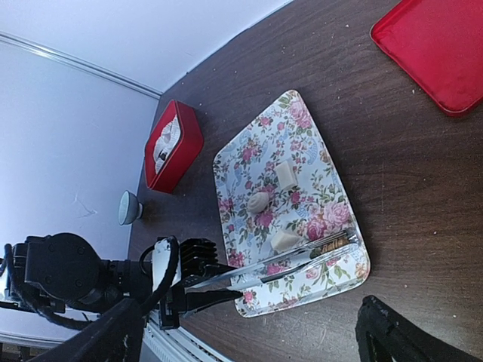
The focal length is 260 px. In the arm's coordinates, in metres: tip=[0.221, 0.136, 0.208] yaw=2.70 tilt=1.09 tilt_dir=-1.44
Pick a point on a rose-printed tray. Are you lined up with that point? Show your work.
Rose-printed tray: pixel (314, 209)
Spot straight below the gripper: (391, 286)
Gap right in the picture ~ -0.081 m
Gap up in the picture ~ 0.106 m
Picture right, in the arm's axes = (cos(yaw), sin(yaw)) = (cos(2.70), sin(2.70)) = (-0.904, 0.427)
Picture up, in the arm's axes = (-sin(yaw), cos(yaw)) = (-0.427, -0.904)
Move = gap right * picture right + gap up * picture up = -0.081 * (-0.904, 0.427) + 0.106 * (-0.427, -0.904) = (0.028, -0.130) m
New position = tip + move = (0.221, 0.136) + (0.028, -0.130) = (0.249, 0.006) m
Distance to move = sqrt(0.028**2 + (-0.130)**2) = 0.133 m
Lined up (within 0.02 m)? 0.133 >= 0.02, so no
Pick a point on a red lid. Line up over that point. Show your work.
Red lid: pixel (432, 37)
Spot straight below the gripper: (391, 286)
Gap right in the picture ~ 0.143 m
Gap up in the picture ~ 0.263 m
Picture right, in the arm's axes = (cos(yaw), sin(yaw)) = (cos(2.70), sin(2.70)) = (-0.904, 0.427)
Picture up, in the arm's axes = (-sin(yaw), cos(yaw)) = (-0.427, -0.904)
Move = gap right * picture right + gap up * picture up = 0.143 * (-0.904, 0.427) + 0.263 * (-0.427, -0.904) = (-0.242, -0.177) m
New position = tip + move = (0.221, 0.136) + (-0.242, -0.177) = (-0.021, -0.041) m
Distance to move = sqrt((-0.242)**2 + (-0.177)**2) = 0.300 m
Lined up already (within 0.02 m)? 0.300 >= 0.02, so no
